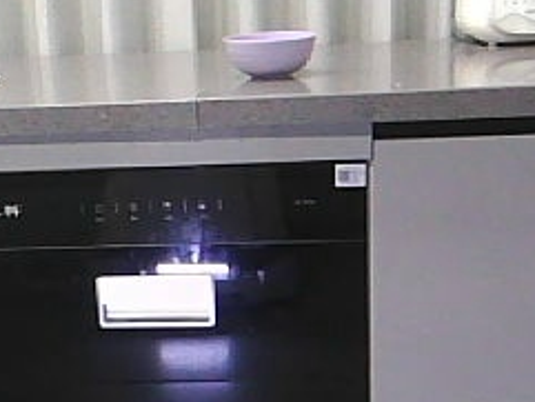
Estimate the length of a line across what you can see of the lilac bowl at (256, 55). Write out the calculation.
Physical span ≈ 11.9 cm
Opposite edges: (227, 55), (311, 55)
Span in the image = 311 − 227 = 84 px
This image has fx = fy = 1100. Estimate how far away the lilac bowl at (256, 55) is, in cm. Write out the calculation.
Depth = focal length × physical span / span in the image = 1100 × 11.9 / 84 = 155.8 cm
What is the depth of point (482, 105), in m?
1.389
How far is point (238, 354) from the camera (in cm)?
153.9
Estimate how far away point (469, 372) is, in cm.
150.9
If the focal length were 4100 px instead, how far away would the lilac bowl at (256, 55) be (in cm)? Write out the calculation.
Depth = focal length × physical span / span in the image = 4100 × 11.9 / 84 = 580.8 cm
